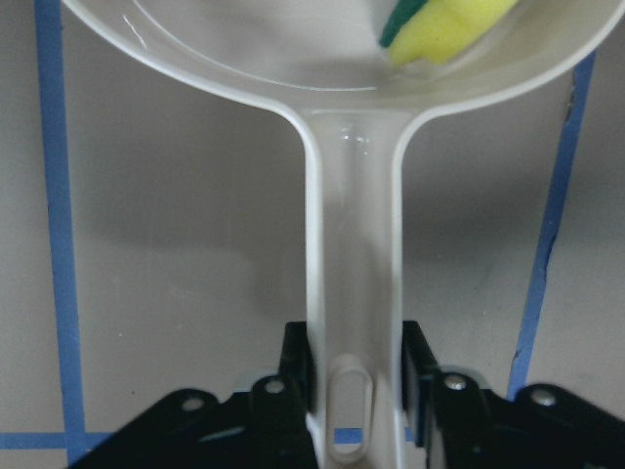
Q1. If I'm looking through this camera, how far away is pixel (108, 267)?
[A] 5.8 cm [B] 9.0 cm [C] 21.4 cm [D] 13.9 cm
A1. C

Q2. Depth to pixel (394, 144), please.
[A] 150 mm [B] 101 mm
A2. A

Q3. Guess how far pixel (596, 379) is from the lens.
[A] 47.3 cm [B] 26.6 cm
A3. B

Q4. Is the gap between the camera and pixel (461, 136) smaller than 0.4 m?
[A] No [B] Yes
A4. B

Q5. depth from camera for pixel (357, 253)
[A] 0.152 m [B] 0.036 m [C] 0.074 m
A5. A

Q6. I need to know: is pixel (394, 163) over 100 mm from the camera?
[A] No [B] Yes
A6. B

